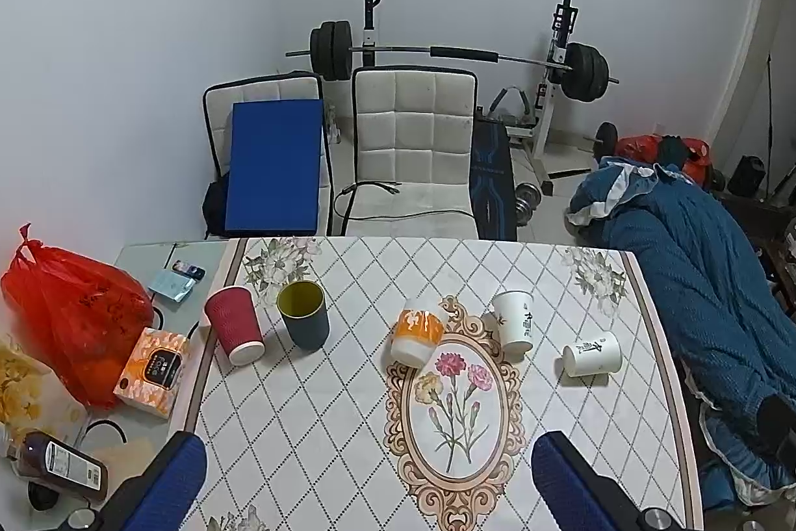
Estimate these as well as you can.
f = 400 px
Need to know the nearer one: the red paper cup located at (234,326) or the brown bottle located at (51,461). the brown bottle
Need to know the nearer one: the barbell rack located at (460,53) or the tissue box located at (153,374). the tissue box
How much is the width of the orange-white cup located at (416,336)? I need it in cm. About 7.1 cm, judging by the image.
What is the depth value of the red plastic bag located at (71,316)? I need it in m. It's roughly 0.519 m from the lens.
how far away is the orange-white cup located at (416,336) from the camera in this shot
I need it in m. The depth is 0.589 m.
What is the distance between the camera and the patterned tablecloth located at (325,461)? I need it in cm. 54.7 cm.
